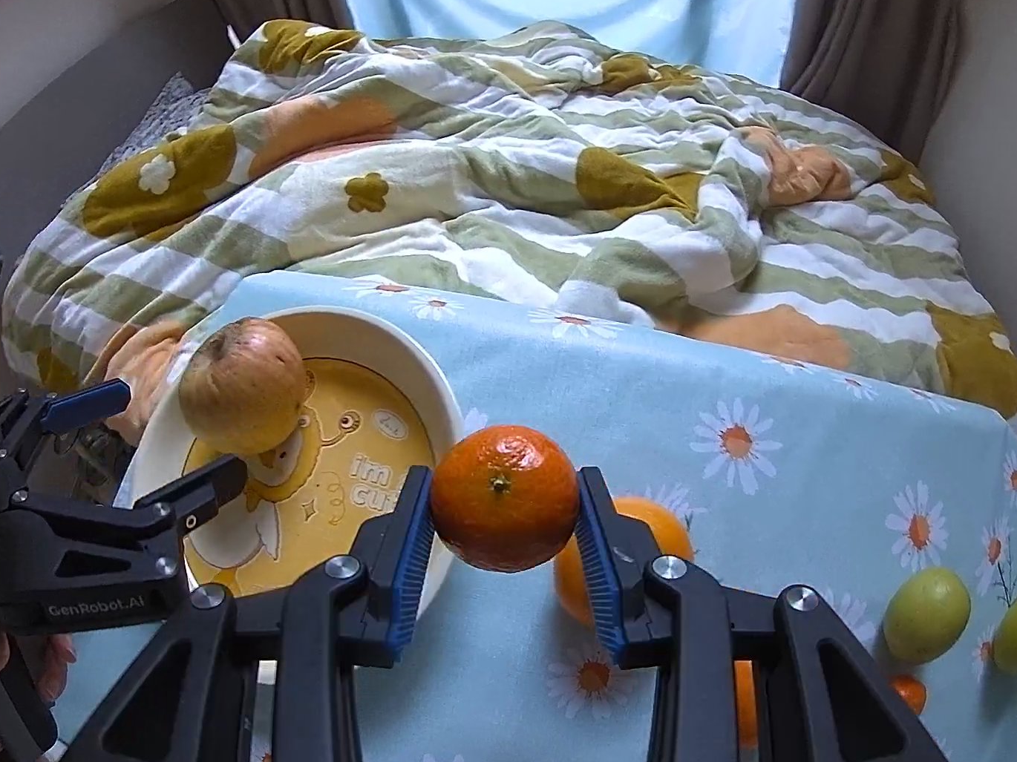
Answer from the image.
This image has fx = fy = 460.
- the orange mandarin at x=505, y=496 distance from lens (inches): 3.8
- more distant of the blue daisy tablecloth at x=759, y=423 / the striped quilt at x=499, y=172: striped quilt
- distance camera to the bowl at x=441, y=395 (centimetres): 20.9
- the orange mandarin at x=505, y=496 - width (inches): 1.3
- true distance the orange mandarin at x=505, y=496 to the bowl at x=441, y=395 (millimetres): 118
